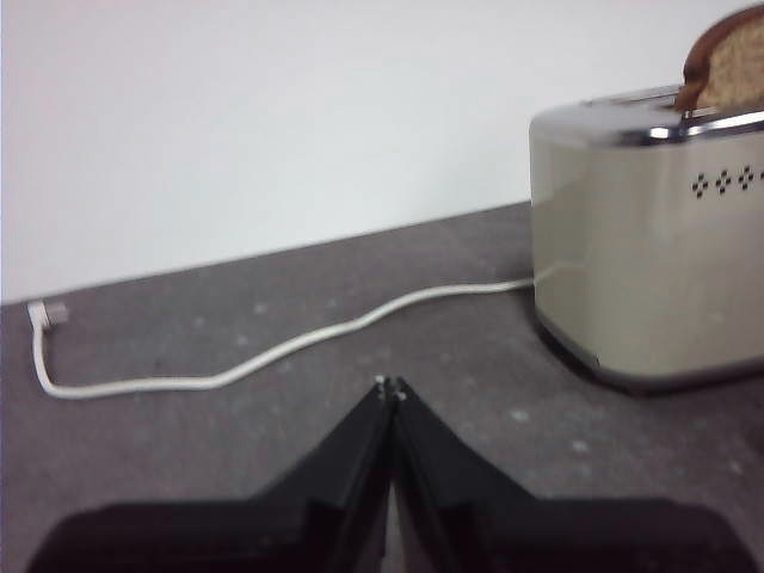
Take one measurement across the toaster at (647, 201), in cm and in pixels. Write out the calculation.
True size ≈ 22.3 cm
Opposite edges: (647, 91), (647, 389)
Apparent size = 389 - 91 = 298 px
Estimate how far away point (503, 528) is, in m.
0.054
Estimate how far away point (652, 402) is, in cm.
36.2
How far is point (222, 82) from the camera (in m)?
0.684
